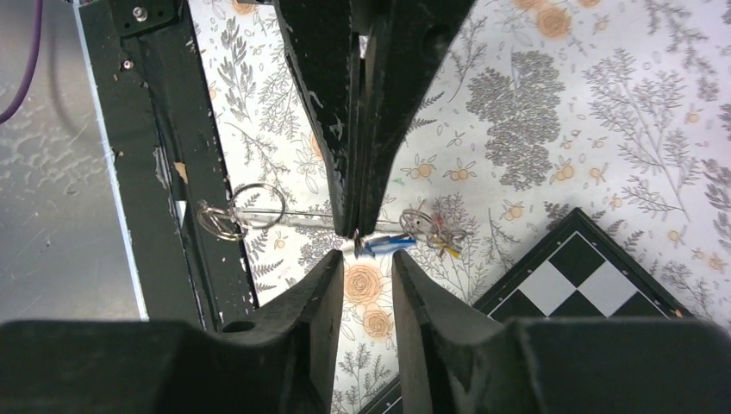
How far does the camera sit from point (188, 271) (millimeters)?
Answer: 389 millimeters.
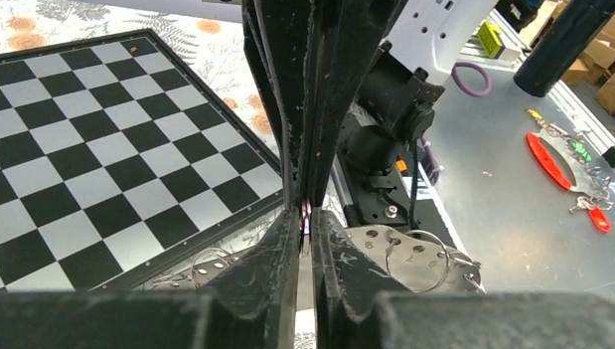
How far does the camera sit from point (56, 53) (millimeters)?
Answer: 487 millimeters.
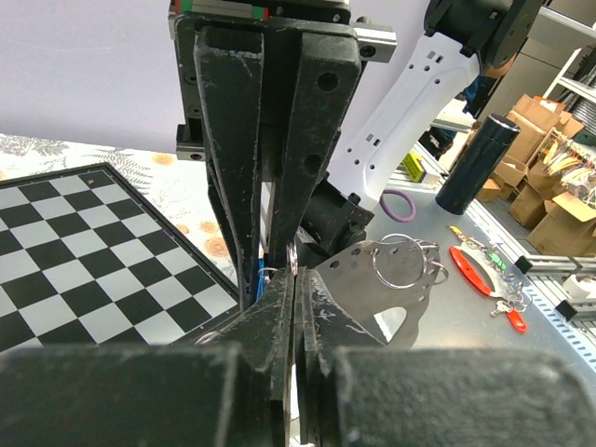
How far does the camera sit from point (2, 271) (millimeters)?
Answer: 392 millimeters.
